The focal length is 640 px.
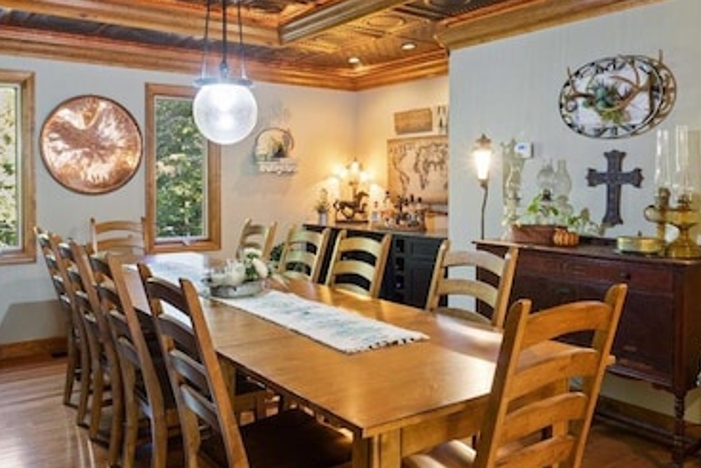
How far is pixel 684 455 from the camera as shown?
3.18m

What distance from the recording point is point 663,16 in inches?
138

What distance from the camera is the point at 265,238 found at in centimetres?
415

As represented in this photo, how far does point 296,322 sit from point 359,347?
1.37 feet

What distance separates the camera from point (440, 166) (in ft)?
19.0

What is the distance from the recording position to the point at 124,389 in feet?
9.47

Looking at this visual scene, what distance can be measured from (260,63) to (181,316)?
12.9ft

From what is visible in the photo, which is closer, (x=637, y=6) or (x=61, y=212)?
(x=637, y=6)

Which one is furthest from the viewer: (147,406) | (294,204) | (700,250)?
(294,204)

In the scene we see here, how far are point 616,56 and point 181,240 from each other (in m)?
3.86

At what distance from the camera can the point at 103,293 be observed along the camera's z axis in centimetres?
259

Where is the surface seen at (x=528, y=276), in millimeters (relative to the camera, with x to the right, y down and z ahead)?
(1007, 237, 3675)

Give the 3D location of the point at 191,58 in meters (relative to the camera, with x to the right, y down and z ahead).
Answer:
(-1.42, -1.57, 5.50)

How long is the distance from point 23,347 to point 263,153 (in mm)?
2663

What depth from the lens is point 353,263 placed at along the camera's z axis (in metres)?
3.38

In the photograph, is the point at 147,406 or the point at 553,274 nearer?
the point at 147,406

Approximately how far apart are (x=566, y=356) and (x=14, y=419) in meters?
3.22

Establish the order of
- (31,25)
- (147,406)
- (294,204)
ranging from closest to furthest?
(147,406)
(31,25)
(294,204)

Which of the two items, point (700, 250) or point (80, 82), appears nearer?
point (700, 250)

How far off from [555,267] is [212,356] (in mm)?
2317

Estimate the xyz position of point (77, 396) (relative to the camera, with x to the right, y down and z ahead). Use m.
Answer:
(-1.75, 1.04, 4.07)

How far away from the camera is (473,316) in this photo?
287cm

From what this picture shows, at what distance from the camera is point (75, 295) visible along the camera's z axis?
10.5 ft
